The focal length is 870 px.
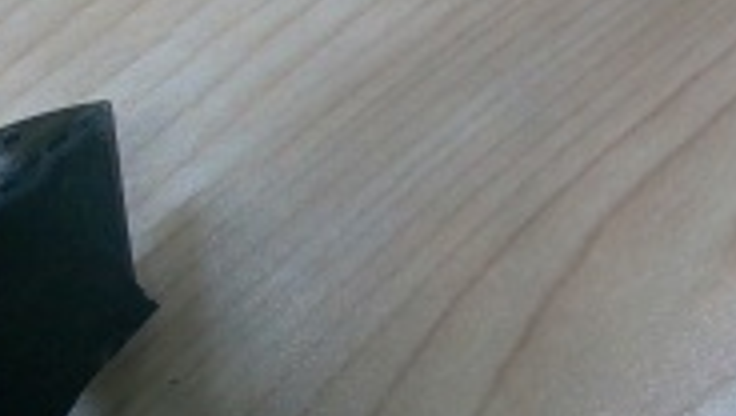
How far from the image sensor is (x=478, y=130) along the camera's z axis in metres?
0.105

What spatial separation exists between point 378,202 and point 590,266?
0.026 m

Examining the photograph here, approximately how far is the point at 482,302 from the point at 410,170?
0.018m

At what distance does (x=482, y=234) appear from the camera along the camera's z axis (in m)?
0.101

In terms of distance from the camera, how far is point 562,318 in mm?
97

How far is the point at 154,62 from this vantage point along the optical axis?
11.2cm

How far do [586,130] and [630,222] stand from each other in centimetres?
1.3

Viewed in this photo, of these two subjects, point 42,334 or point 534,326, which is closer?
point 42,334

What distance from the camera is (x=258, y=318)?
0.329ft

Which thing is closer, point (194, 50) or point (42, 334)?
point (42, 334)

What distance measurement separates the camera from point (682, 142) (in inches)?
4.00

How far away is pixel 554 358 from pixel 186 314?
0.134 ft

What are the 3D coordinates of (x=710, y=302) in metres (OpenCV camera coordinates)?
(0.038, 0.011, 0.095)

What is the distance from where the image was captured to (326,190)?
0.342 feet

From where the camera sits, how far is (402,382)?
0.316 feet

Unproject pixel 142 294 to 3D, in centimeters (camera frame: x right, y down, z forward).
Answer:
(-2.4, 0.9, 10.0)

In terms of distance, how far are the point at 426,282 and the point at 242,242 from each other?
0.85 inches

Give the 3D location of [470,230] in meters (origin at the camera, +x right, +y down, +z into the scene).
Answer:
(0.012, 0.002, 0.101)

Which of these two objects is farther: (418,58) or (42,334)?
(418,58)

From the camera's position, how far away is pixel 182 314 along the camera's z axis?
101mm

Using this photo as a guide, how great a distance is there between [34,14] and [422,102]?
0.170 feet
